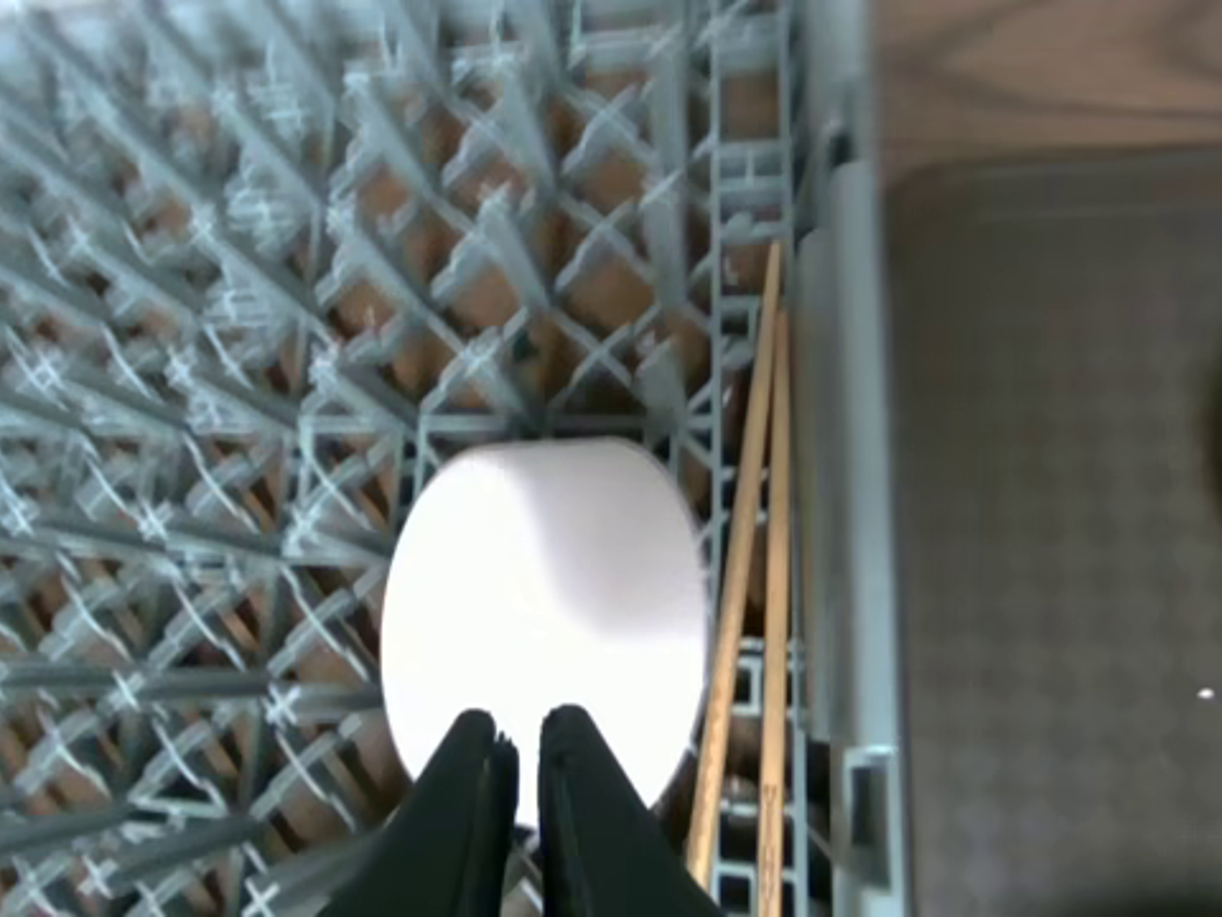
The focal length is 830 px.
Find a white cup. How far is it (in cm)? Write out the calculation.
Pixel: (546, 589)
Edges: (383, 631), (706, 631)
Span in pixels = 706 - 383 = 323 px
Actual span ≈ 9.0 cm
Depth = focal length × actual span / span in pixels = 830 × 9.0 / 323 = 23.1 cm
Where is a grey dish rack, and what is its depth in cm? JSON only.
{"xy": [179, 258], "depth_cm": 38.0}
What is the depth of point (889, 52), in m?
0.341
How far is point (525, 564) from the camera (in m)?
0.229
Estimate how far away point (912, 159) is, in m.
0.326
